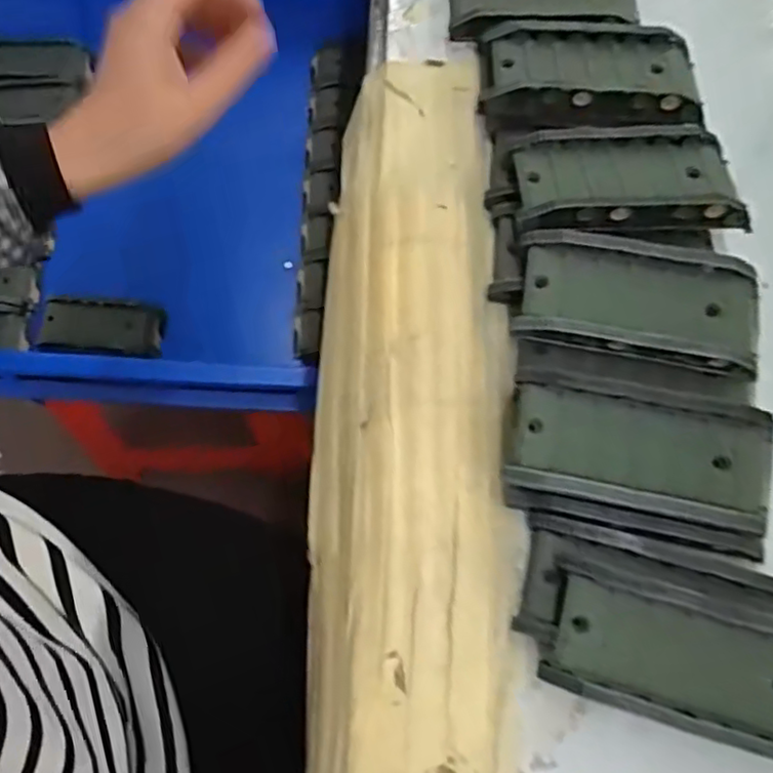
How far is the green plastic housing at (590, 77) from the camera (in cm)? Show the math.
Opposite edges: (481, 79), (694, 69)
Physical size ≈ 9.9 cm
Size in the image = √((694 - 481)² + (79 - 69)²) = 213 px
Focal length ≈ 640 px
Depth = focal length × physical size / size in the image = 640 × 9.9 / 213 = 29.7 cm
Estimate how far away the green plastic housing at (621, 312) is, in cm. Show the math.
Opposite edges: (522, 283), (759, 321)
Physical size ≈ 9.8 cm
Size in the image = √((759 - 522)² + (321 - 283)²) = 240 px
Depth = focal length × physical size / size in the image = 640 × 9.8 / 240 = 26.1 cm
